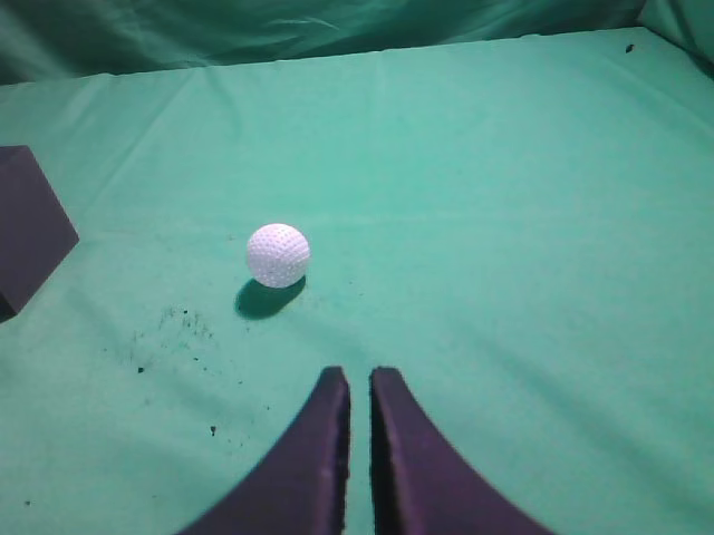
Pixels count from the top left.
Input: depth of the ball @ x=278, y=254
No need to be exact. Say it as you would aloud.
Output: thirty-three centimetres
Input: Depth to the spot at pixel x=621, y=214, please. No need to be exact. Say it as you would aloud.
Output: thirty-seven centimetres
Input: Would you say the spot at pixel x=457, y=48 lies more than 30 centimetres from where the camera is? Yes or no?
Output: yes
